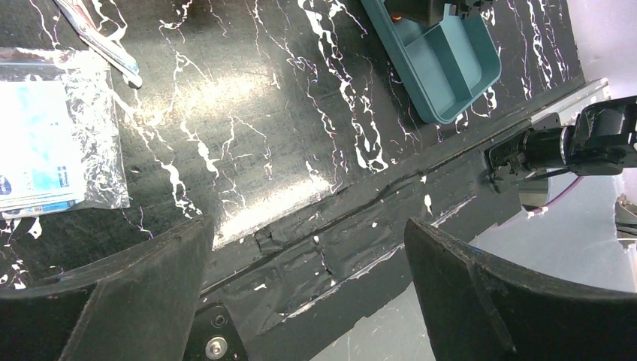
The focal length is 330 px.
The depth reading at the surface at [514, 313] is 70 mm.
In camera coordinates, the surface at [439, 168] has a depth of 437 mm.
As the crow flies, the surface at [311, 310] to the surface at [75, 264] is 220 mm.
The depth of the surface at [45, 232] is 245 mm.
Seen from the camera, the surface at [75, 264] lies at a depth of 255 mm.
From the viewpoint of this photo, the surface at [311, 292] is 349 mm away.
